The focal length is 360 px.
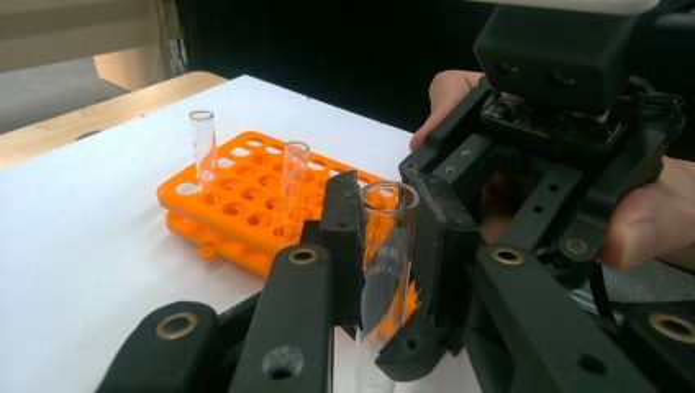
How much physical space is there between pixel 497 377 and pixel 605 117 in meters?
0.099

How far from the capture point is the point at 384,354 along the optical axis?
3.62 inches

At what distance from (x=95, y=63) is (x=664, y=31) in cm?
246.4

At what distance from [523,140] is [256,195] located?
210mm

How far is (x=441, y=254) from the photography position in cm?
8.0

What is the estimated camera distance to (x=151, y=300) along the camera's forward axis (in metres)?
0.252

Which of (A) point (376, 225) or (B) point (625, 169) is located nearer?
(A) point (376, 225)

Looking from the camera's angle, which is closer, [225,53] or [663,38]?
[663,38]

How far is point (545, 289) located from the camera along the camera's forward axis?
6.3cm

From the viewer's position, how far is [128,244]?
0.940 feet

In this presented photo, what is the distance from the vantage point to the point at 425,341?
91mm

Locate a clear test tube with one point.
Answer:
(387, 246)

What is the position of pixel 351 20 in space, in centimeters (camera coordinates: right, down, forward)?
(1.3, -53.5, 107.7)

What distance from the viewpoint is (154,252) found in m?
0.285

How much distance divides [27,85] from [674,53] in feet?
8.182

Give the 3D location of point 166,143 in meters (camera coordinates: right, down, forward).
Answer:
(-0.206, -0.061, 0.403)

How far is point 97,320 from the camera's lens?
235 millimetres

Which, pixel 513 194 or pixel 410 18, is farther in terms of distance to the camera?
pixel 410 18
